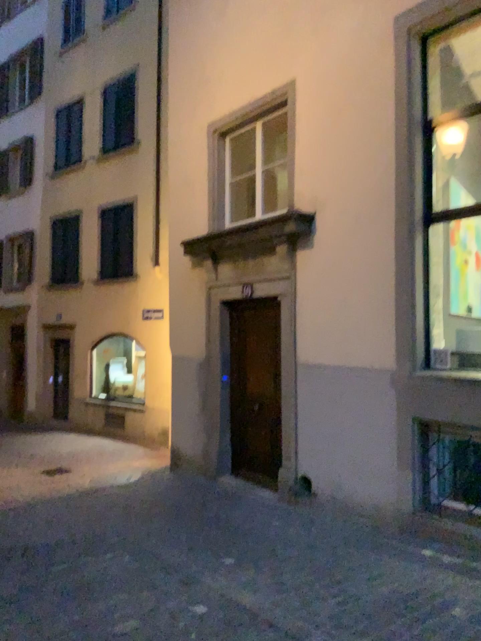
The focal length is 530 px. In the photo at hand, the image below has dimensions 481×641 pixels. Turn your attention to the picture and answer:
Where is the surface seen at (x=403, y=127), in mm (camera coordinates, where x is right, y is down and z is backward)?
(1439, -1633, -4672)

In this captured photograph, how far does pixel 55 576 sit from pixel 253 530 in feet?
5.27

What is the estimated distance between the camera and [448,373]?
4.48 metres

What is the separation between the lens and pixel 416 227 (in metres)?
4.63

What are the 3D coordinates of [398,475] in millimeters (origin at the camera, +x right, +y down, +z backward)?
(1410, 1441, -4723)

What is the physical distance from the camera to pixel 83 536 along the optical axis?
4.52 meters

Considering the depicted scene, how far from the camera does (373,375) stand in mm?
4859

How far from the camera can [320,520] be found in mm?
4691

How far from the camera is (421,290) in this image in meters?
4.66

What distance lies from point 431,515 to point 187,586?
2.20m

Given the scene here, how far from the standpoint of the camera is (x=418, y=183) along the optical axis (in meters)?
4.64

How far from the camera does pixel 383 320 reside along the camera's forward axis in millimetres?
4824

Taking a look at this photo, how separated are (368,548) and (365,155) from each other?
3.39 meters

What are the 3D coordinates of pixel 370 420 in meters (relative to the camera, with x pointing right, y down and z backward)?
(1.21, 0.98, -4.88)

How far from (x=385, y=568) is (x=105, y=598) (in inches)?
74.0

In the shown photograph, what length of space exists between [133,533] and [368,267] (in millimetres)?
3142

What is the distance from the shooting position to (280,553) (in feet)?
13.1
